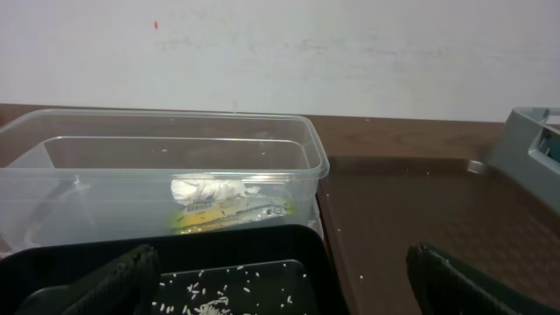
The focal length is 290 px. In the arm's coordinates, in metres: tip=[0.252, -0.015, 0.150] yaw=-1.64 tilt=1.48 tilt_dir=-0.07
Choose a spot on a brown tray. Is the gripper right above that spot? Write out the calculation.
Brown tray: at (399, 202)
Going straight down, the gripper lands: below the picture
Gap right in the picture ~ 0.168 m
Gap up in the picture ~ 0.231 m
Picture right, in the arm's axes = (cos(yaw), sin(yaw)) = (cos(-1.64), sin(-1.64)) = (-0.069, -0.998)
Picture up, in the arm's axes = (-sin(yaw), cos(yaw)) = (0.998, -0.069)
Move = gap right * picture right + gap up * picture up = 0.168 * (-0.069, -0.998) + 0.231 * (0.998, -0.069) = (0.219, -0.184) m
New position = tip + move = (0.252, -0.015) + (0.219, -0.184) = (0.471, -0.199) m
Distance to move = sqrt(0.219**2 + (-0.184)**2) = 0.286 m
Lined up (within 0.02 m)? 0.286 >= 0.02, so no
